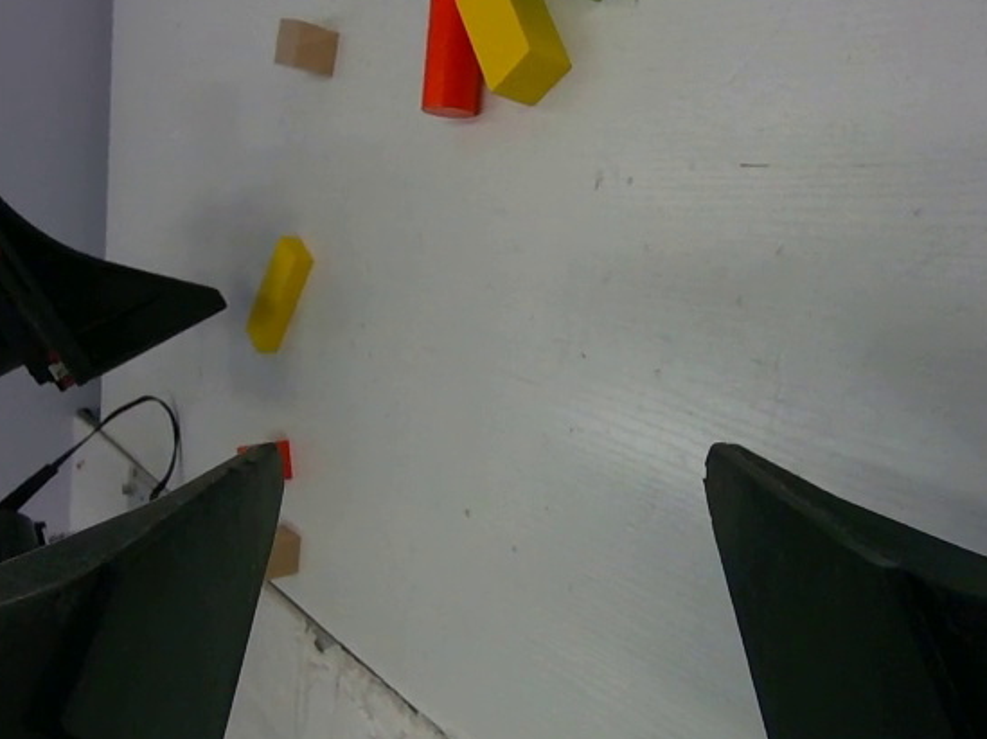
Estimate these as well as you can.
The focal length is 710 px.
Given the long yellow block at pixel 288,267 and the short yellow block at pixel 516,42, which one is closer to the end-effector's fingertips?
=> The short yellow block.
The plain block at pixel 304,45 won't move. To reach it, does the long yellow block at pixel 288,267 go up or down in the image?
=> Up.
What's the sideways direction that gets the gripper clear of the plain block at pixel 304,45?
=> Right.
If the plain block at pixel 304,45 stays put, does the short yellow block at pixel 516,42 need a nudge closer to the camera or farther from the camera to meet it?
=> Farther.
